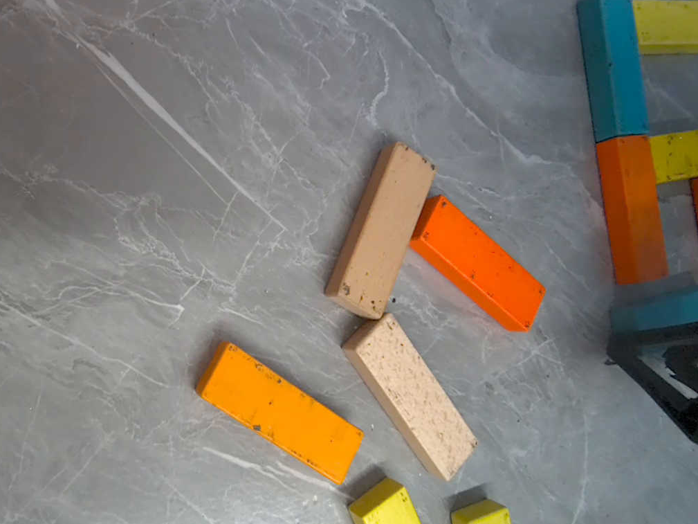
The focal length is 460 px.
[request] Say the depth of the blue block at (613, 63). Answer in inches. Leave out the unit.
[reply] 14.7
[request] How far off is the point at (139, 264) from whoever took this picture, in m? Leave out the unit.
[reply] 0.206
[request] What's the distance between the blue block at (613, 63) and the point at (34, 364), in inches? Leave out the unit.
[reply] 15.4
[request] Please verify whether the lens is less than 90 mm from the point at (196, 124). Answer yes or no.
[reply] No
